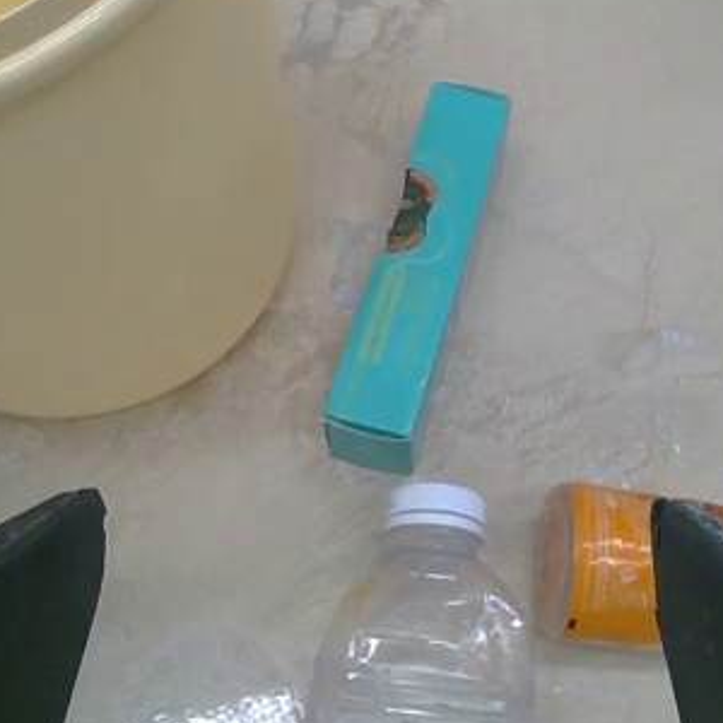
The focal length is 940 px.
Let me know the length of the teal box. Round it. Approximately 8 inches
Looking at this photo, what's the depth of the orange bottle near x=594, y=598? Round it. Approximately 14 inches
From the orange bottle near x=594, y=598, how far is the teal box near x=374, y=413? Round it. Approximately 5 inches
